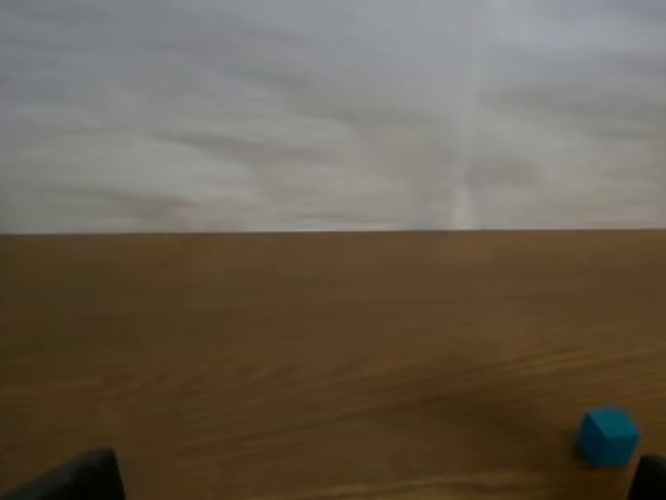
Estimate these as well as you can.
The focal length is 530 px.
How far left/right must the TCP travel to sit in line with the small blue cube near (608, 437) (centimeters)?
right: 14.0 cm
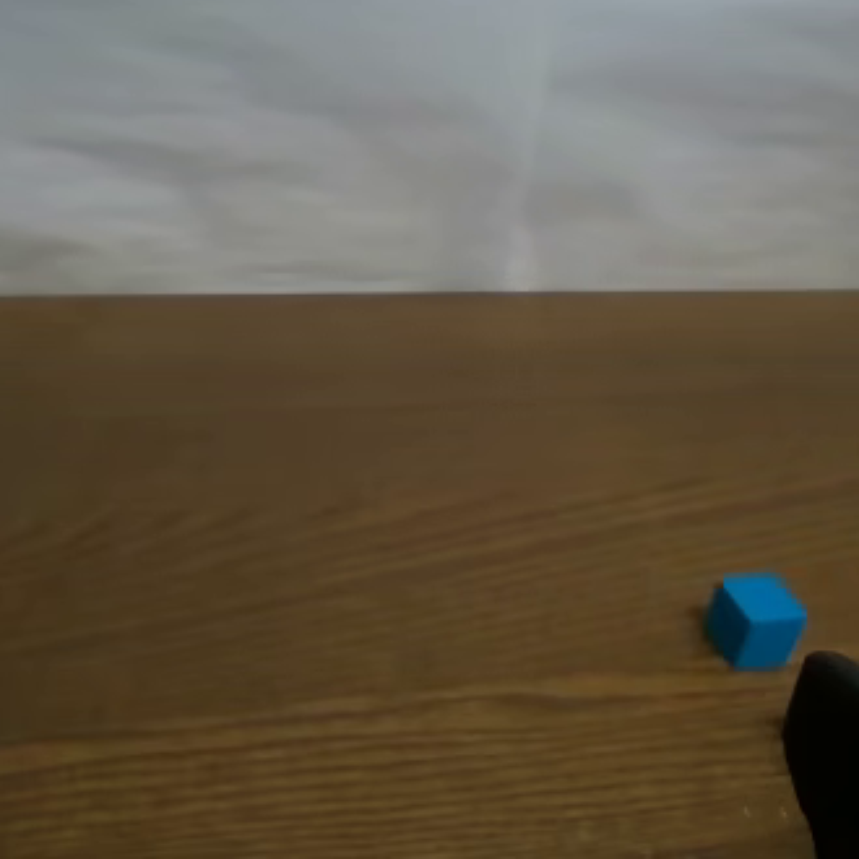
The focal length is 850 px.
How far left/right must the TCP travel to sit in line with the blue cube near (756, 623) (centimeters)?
right: 14.1 cm
